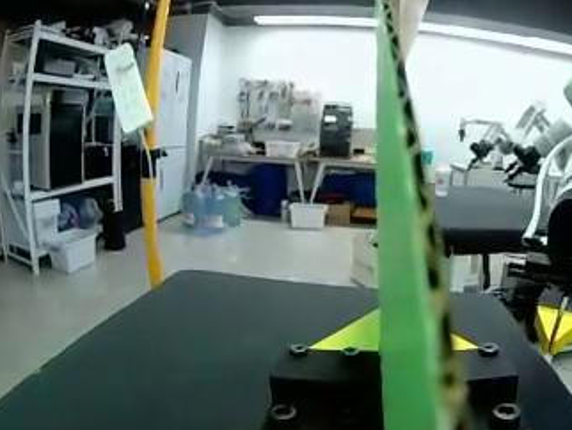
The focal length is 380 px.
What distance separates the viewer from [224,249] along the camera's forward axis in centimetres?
340.5

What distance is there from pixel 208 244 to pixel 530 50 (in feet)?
15.357

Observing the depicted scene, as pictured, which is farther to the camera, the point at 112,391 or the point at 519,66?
the point at 519,66

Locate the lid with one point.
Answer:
[411,294]

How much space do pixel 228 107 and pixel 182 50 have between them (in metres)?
1.041

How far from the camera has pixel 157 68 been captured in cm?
94.7

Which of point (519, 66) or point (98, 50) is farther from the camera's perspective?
point (519, 66)

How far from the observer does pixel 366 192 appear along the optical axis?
4328mm

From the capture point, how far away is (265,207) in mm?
4638

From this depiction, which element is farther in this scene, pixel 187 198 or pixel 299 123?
pixel 299 123

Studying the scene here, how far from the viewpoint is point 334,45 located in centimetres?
453.3

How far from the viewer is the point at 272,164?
459.4 centimetres

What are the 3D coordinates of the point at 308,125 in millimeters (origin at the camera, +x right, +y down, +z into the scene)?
(265, -1145, 4727)

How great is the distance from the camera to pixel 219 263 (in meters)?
3.064

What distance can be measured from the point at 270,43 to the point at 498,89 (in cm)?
312.7

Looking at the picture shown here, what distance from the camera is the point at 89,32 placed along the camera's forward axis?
110.08 inches

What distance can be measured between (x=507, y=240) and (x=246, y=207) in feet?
12.408

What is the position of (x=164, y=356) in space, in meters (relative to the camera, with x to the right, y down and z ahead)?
(-0.183, 0.198, 0.492)
